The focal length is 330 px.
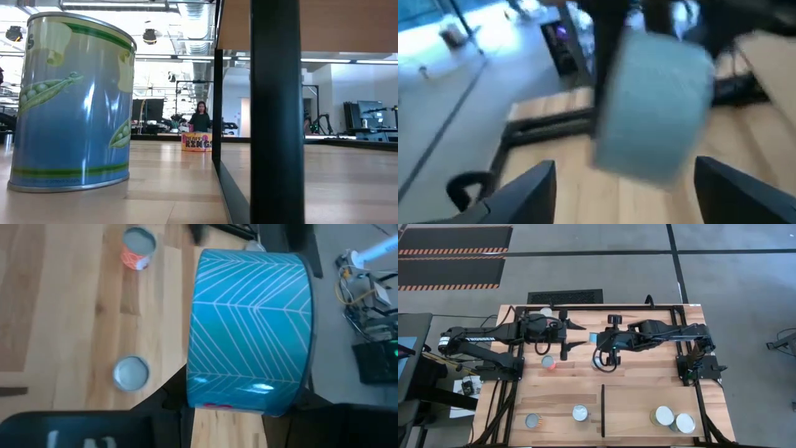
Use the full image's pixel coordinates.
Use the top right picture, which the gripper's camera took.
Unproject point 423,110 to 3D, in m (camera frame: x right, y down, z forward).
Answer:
(-1.656, -0.019, 3.123)

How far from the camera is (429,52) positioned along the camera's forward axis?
4.480 m

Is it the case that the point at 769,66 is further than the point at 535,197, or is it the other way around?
the point at 769,66

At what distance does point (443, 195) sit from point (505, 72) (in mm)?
1543

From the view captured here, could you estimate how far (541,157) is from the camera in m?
0.691

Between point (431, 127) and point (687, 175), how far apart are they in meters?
2.730

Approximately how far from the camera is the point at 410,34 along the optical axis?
4874mm

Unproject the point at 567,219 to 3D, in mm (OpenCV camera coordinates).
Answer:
(-49, 177, 543)

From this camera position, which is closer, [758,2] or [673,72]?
[673,72]

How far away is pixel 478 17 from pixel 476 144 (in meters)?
2.807

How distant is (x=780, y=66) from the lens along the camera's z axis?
18.22 inches

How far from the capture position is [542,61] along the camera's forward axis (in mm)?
3225

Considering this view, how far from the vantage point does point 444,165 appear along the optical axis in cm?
226.3

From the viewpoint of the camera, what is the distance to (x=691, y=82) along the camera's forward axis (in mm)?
120

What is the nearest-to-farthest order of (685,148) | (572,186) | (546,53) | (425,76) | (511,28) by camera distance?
1. (685,148)
2. (572,186)
3. (546,53)
4. (425,76)
5. (511,28)

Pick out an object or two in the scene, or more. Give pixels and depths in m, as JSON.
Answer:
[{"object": "can", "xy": [652, 107], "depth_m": 0.116}]

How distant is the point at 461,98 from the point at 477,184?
2.648m

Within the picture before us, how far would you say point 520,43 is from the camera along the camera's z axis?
380.8cm
